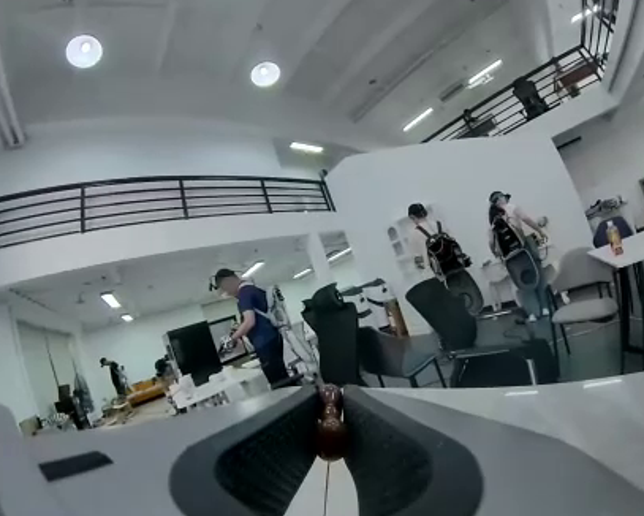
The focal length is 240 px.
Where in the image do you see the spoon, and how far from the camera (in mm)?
(329, 434), 86 mm

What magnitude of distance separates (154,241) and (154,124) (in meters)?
2.426

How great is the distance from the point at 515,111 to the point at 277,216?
499.3 cm

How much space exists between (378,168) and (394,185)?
18.66 inches

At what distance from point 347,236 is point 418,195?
1713 millimetres

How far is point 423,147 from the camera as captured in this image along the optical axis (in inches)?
132.43

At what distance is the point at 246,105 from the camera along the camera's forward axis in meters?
4.749

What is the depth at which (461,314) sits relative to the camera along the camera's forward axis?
1.188 meters

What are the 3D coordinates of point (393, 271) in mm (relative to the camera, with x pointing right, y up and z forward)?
(1223, -224, 3991)

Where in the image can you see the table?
(617, 413)

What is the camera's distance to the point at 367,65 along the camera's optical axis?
16.164ft

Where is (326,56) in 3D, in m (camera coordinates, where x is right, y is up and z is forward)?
(0.054, 4.489, 4.496)

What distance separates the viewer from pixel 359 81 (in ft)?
17.716

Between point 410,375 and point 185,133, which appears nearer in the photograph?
point 410,375

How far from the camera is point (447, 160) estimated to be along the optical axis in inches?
122.61

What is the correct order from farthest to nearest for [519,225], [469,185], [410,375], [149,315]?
1. [149,315]
2. [469,185]
3. [519,225]
4. [410,375]

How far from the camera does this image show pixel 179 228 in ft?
10.567

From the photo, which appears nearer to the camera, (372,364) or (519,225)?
(372,364)

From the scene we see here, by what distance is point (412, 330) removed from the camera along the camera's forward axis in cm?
360.3
